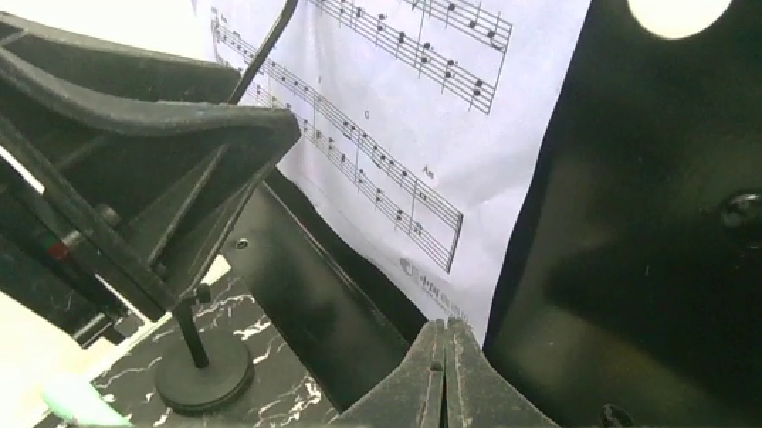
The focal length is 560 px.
### Compute the distance along the gripper's forward axis from the finger tips to the paper near x=417, y=64.
[1] 2 in
[2] 1 in
[3] 5 in
1

### Gripper aimed at the paper near x=417, y=64, within 1.2 in?
[1] Yes
[2] No
2

